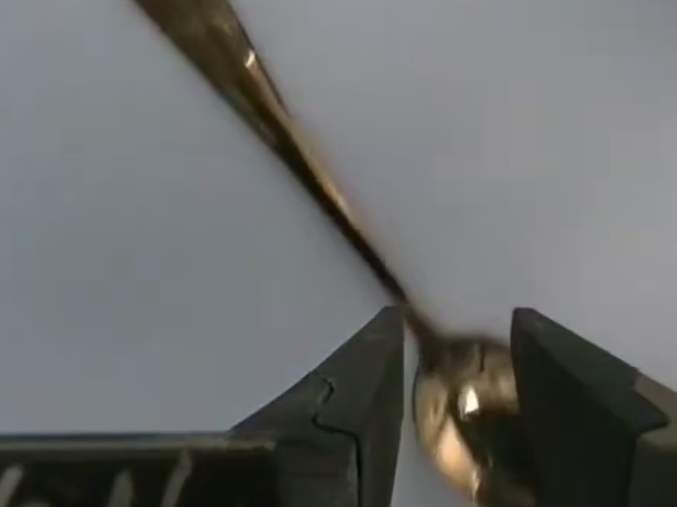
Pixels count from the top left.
### how far should the hand go to the side and up or down to be in front of the dark spoon at (262,103)
Measure in m. No need to be exact. Positive means right and up.
[-0.04, 0.05]

### Tell me the along-axis distance from the gripper's tips to the dark spoon at (262,103). Measure in m. No need to be exact.
0.02

